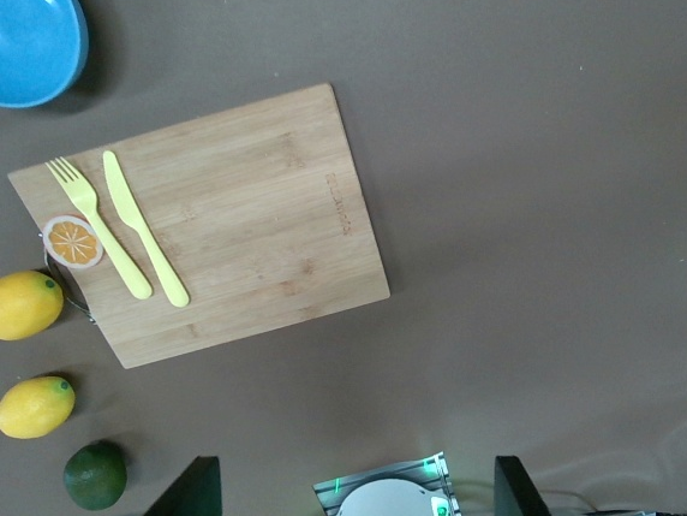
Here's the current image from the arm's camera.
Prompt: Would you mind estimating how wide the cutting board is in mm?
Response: 285

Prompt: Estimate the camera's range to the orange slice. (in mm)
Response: 478

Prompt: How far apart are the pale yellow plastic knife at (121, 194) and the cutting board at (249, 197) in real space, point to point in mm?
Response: 125

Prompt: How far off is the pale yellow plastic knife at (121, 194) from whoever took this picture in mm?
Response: 465

